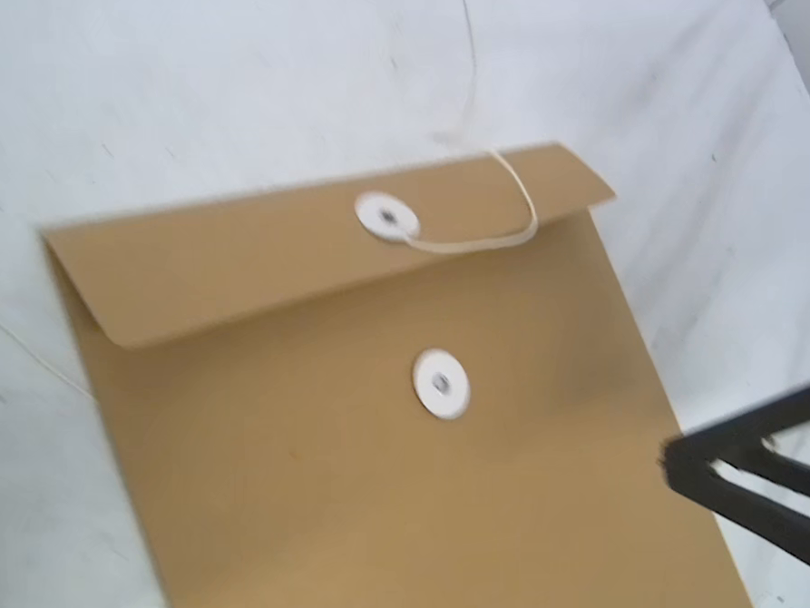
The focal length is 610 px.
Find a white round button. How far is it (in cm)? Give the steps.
Pixel: (440, 377)
Opposite edges: (441, 349), (441, 418)
Size in pixels = 418 − 349 = 69 px
True size ≈ 2.6 cm
Depth = focal length × true size / size in pixels = 610 × 2.6 / 69 = 23.0 cm
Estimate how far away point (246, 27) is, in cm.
23.6
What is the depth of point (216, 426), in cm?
19.4
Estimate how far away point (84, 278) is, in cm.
18.2
